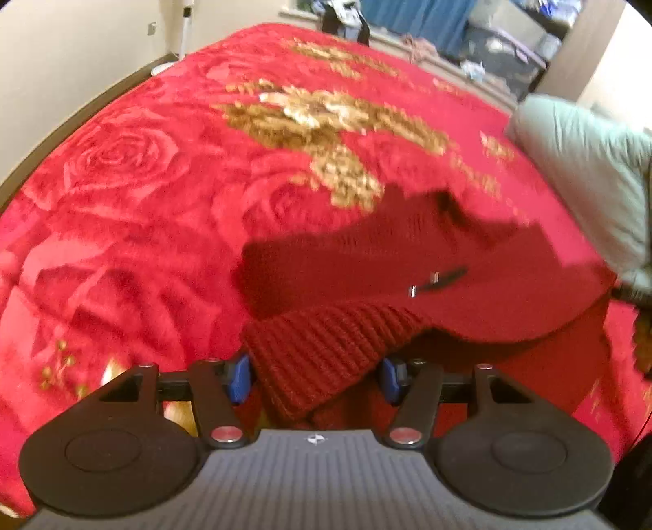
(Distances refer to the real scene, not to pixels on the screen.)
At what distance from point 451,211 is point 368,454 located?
361mm

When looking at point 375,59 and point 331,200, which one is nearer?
point 331,200

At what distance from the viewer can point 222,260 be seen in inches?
9.81

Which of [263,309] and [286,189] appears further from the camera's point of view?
[286,189]

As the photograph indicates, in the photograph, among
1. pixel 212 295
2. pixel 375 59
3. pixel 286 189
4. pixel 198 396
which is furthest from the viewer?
pixel 375 59

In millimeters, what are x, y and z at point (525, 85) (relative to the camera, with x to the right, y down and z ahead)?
(1571, -1424, 1564)

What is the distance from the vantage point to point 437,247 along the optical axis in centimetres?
31.6

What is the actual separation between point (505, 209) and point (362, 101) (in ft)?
1.257

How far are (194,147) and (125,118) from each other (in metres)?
0.151

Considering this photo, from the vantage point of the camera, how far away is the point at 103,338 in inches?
7.00

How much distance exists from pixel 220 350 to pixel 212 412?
144mm

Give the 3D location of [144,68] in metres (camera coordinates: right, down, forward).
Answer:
(-1.082, -1.271, 1.333)

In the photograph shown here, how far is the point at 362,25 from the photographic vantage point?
1.432m

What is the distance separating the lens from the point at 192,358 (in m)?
0.194

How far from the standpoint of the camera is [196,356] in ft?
0.643

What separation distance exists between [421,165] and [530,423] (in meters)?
0.493

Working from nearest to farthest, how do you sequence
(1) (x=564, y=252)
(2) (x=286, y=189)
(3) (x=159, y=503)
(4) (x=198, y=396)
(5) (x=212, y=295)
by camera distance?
1. (3) (x=159, y=503)
2. (4) (x=198, y=396)
3. (5) (x=212, y=295)
4. (2) (x=286, y=189)
5. (1) (x=564, y=252)

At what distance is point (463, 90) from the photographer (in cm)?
127.6

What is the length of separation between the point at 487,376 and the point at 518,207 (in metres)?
0.609

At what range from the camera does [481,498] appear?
37mm

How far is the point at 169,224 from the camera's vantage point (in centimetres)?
25.3

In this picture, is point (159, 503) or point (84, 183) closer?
point (159, 503)

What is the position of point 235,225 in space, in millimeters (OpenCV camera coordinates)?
(-78, -45, 277)
